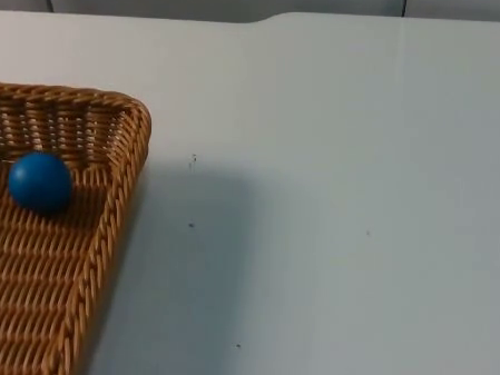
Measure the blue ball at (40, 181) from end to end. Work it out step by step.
Real size ≈ 4.5 cm
Edge pixels: (33, 211), (47, 154)
Size in the image = sqrt((47 - 33)^2 + (211 - 154)^2) = 59 px
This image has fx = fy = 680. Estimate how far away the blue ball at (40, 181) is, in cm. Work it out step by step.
Depth = focal length * real size / size in the image = 680 * 4.5 / 59 = 51.9 cm
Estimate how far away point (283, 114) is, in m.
0.635
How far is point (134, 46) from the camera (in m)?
0.704
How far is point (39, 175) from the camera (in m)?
0.505
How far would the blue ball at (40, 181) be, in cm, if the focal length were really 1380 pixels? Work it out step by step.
Depth = focal length * real size / size in the image = 1380 * 4.5 / 59 = 105.3 cm
